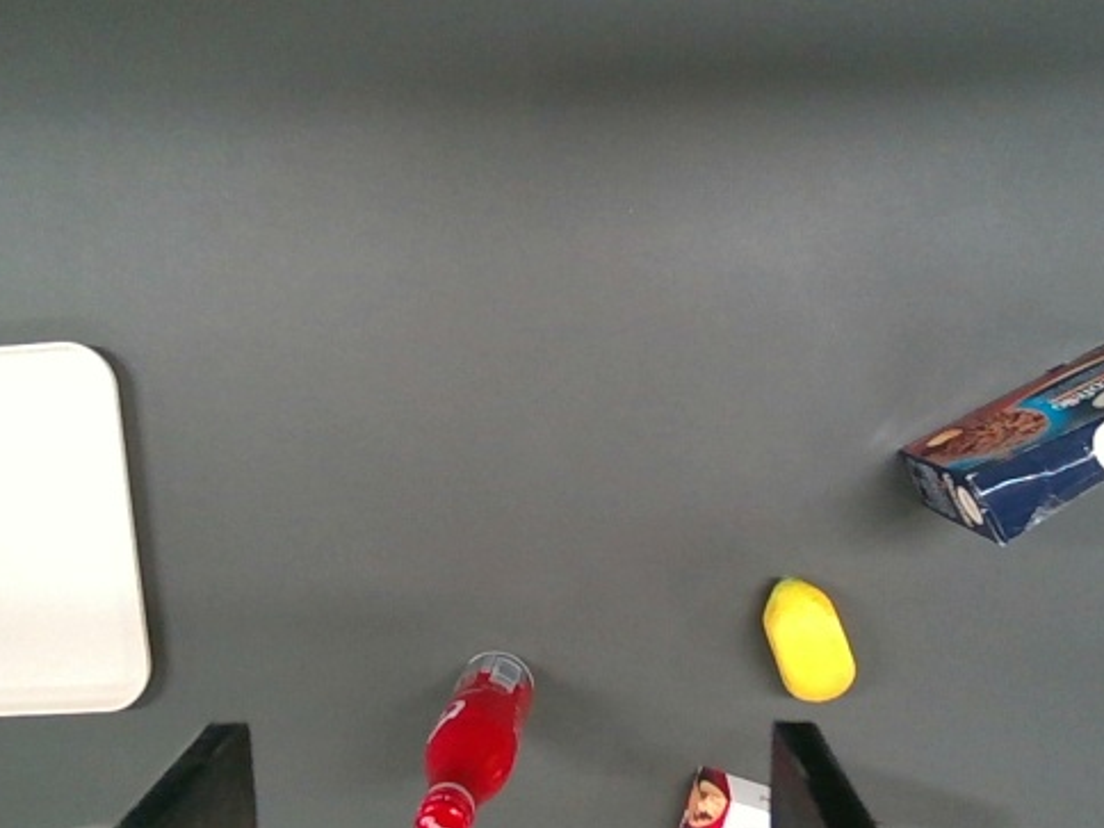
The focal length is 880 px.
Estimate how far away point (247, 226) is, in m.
0.598
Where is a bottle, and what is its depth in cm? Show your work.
Position in the image: (473, 737)
Opposite edges: (431, 732), (510, 772)
Apparent size = sqrt((510 - 431)^2 + (772 - 732)^2) = 89 px
Actual size: about 5.1 cm
Distance from the camera = focal length * actual size / apparent size = 880 * 5.1 / 89 = 50.4 cm
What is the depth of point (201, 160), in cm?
59.5
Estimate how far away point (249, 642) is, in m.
0.629
